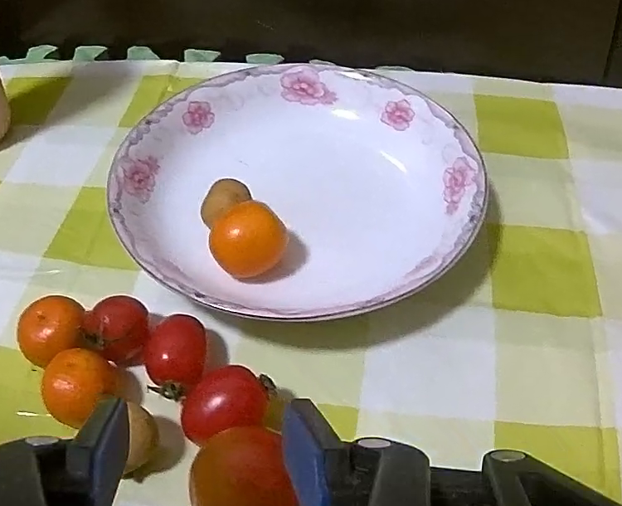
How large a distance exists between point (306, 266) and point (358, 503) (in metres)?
0.191

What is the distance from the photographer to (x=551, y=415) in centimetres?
23.7

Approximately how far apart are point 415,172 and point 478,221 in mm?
65

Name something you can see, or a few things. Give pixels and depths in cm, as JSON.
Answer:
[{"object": "brown longan", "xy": [225, 200], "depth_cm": 28.3}, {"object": "large orange-red tomato", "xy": [240, 486], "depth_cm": 18.5}, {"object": "white floral plate", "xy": [365, 125], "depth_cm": 34.6}]

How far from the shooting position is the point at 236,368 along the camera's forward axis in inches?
9.03

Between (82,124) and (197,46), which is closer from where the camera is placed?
(82,124)

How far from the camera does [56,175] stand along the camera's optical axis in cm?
34.1

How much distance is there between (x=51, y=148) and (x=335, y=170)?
0.177 meters

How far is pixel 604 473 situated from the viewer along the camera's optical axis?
0.218 m

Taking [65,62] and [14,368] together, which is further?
[65,62]

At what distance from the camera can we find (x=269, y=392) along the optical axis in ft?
0.807

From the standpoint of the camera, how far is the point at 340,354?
26.1 cm

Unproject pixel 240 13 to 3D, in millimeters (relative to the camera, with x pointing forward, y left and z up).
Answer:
(405, 44, 165)

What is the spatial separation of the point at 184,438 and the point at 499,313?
5.85 inches

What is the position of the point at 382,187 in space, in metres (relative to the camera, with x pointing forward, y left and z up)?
(0.321, -0.038, 0.034)

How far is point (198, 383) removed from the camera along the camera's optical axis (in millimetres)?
231

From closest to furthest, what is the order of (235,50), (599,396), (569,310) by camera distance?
(599,396), (569,310), (235,50)

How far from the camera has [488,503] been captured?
8.4 cm
